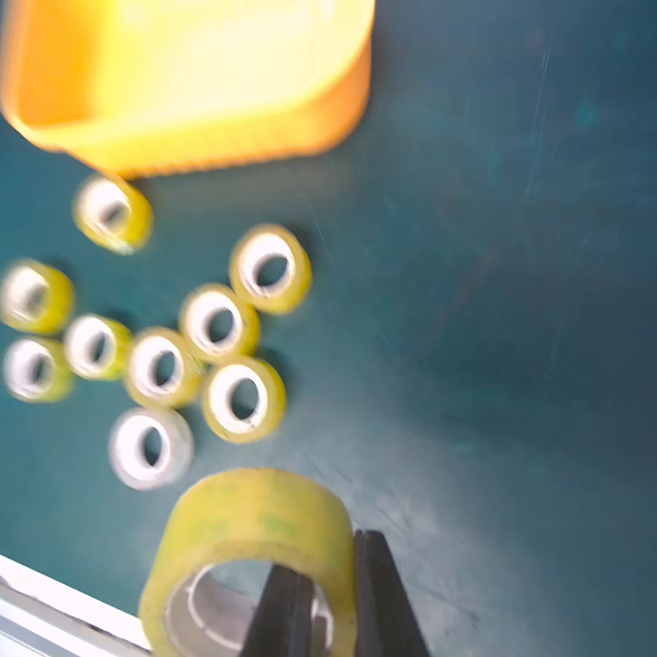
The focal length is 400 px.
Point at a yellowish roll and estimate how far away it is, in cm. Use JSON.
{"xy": [270, 242], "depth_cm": 25.8}
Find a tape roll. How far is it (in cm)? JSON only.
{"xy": [33, 292], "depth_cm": 31.0}
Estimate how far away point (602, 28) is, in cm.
24.3
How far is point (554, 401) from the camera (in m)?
0.217
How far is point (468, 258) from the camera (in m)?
0.241
